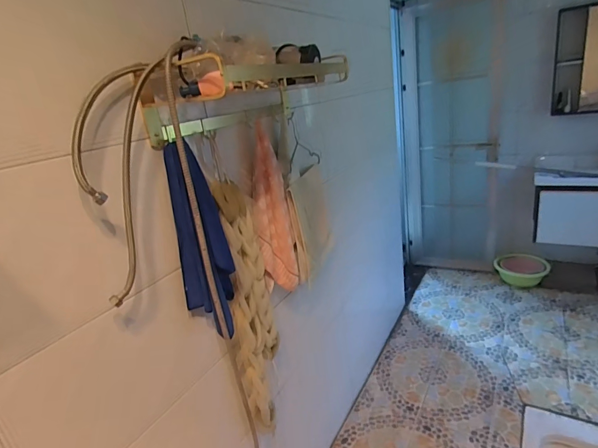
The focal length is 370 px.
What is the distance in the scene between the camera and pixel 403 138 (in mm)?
2794

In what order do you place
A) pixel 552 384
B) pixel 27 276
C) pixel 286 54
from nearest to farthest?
pixel 27 276
pixel 286 54
pixel 552 384

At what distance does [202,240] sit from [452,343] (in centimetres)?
185.3

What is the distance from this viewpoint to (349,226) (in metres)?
2.190

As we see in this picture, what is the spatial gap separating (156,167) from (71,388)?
17.63 inches

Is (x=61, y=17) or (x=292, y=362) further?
(x=292, y=362)

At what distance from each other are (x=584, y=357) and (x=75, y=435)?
2287mm

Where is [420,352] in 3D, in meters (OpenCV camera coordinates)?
(0.679, 0.716, 2.090)

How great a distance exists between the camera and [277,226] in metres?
1.089

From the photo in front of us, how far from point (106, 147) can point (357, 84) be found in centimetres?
158.6

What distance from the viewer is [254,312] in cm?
101.1

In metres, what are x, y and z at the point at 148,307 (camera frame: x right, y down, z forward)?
(-0.321, 0.178, 0.797)

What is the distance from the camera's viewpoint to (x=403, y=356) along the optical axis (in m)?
2.082

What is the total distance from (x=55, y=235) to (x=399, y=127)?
2.565 metres

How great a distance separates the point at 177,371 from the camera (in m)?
0.879

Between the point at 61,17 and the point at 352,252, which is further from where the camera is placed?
the point at 352,252

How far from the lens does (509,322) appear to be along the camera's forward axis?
227.6cm

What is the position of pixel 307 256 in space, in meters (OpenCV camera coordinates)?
(0.027, 0.103, 1.189)

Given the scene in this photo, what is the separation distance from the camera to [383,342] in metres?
2.187

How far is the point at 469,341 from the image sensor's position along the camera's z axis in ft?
7.044

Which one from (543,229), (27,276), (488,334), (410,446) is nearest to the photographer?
(27,276)

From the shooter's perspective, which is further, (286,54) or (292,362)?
(292,362)

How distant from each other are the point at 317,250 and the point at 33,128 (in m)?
0.903
